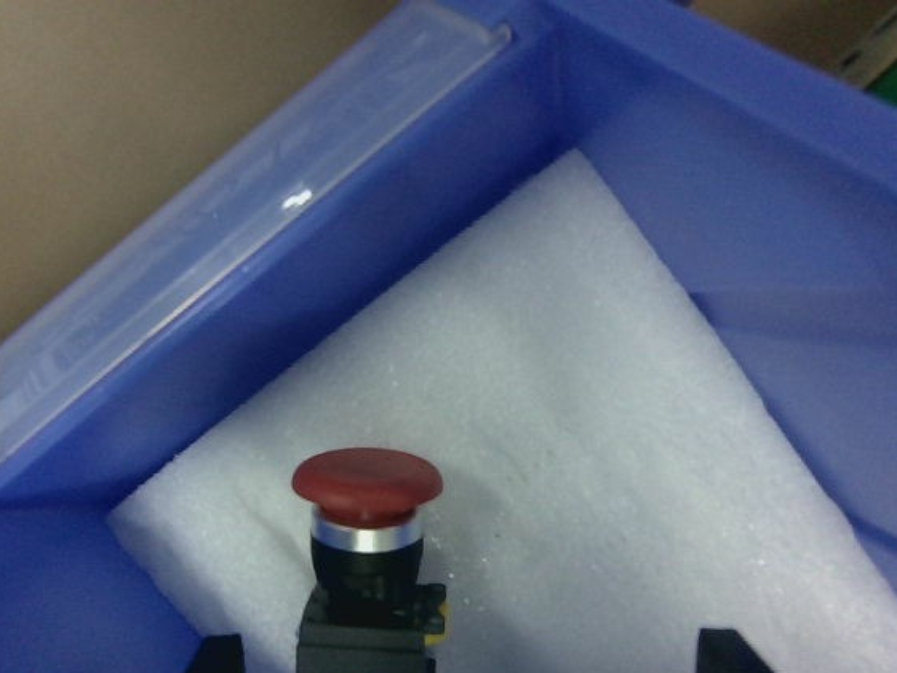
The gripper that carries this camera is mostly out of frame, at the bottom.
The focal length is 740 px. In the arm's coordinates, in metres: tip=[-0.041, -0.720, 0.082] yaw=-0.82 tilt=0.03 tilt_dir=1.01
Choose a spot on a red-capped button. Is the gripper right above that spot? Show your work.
Red-capped button: at (368, 488)
Going straight down, the gripper lands at: (453, 572)
Gap right in the picture ≈ -0.021 m
Gap up in the picture ≈ 0.032 m
Picture right, in the arm's axes = (cos(yaw), sin(yaw)) = (cos(-0.82), sin(-0.82)) = (0.682, -0.731)
Picture up, in the arm's axes = (-sin(yaw), cos(yaw)) = (0.731, 0.682)
Move = gap right × picture right + gap up × picture up = -0.021 × (0.682, -0.731) + 0.032 × (0.731, 0.682) = (0.009, 0.037) m
New position = tip + move = (-0.041, -0.720) + (0.009, 0.037) = (-0.032, -0.683) m
Distance to move = √(0.009² + 0.037²) = 0.038 m
Lined up (within 0.02 m)? 0.038 ≥ 0.02, so no
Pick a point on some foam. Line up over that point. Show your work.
Foam: at (629, 504)
Going straight down, the gripper lands at: (453, 572)
Gap right in the picture ≈ 0.050 m
Gap up in the picture ≈ 0.019 m
Picture right, in the arm's axes = (cos(yaw), sin(yaw)) = (cos(-0.82), sin(-0.82)) = (0.682, -0.731)
Picture up, in the arm's axes = (-sin(yaw), cos(yaw)) = (0.731, 0.682)
Move = gap right × picture right + gap up × picture up = 0.050 × (0.682, -0.731) + 0.019 × (0.731, 0.682) = (0.048, -0.024) m
New position = tip + move = (-0.041, -0.720) + (0.048, -0.024) = (0.007, -0.744) m
Distance to move = √(0.048² + (-0.024)²) = 0.054 m
Lined up to begin with (within 0.02 m)? 0.054 ≥ 0.02, so no
